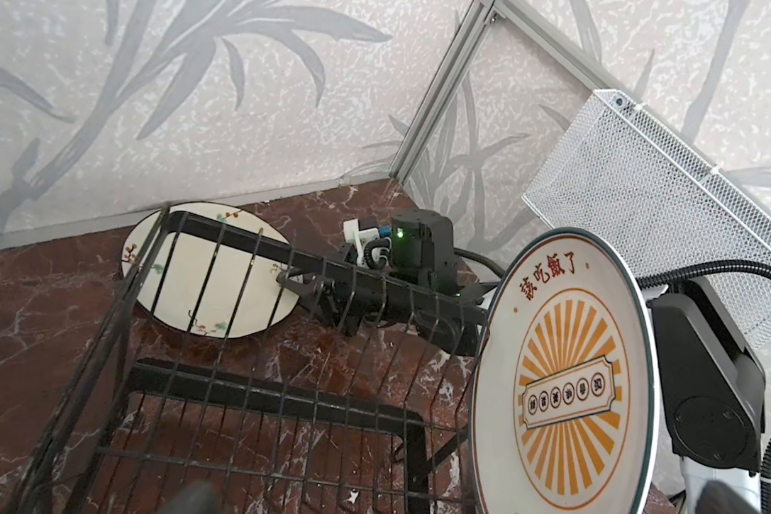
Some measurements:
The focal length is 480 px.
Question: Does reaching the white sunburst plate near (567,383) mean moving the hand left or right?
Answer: right

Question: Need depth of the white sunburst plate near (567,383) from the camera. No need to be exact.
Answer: about 30 centimeters

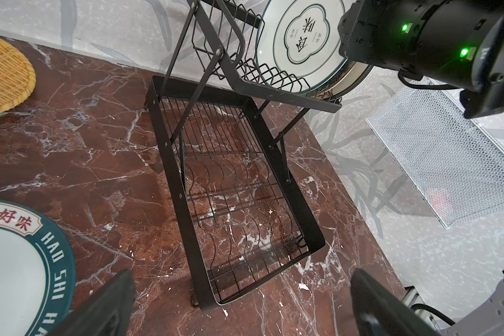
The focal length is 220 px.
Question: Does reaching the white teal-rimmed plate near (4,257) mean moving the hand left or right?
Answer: left

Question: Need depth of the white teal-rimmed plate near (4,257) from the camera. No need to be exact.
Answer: about 24 centimeters

